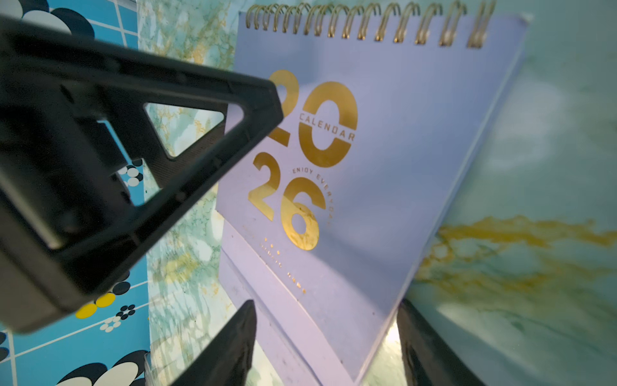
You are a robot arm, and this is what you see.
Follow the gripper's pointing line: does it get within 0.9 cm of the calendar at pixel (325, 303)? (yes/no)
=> no
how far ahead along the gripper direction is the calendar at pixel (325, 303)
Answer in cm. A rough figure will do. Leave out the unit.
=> 2
